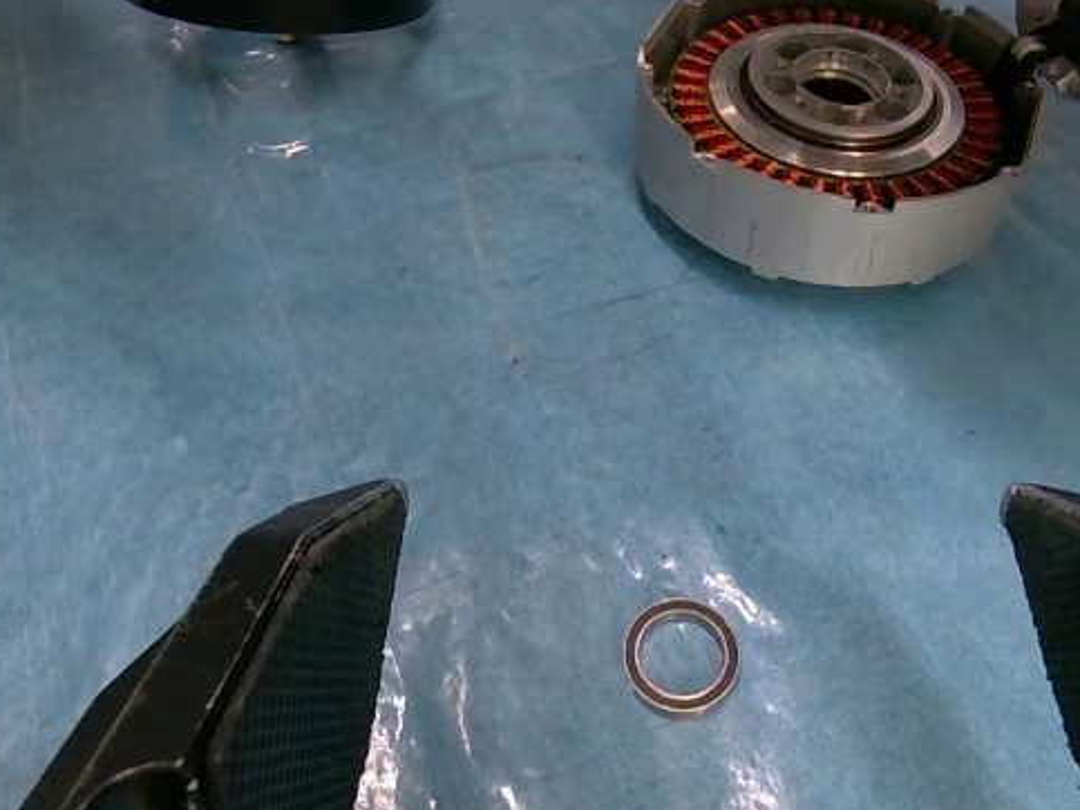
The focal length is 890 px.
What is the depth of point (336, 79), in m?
0.246
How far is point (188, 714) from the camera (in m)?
0.061
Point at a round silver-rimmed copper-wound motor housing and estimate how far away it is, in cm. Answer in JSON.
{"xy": [837, 126], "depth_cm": 19.2}
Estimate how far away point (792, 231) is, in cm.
18.4
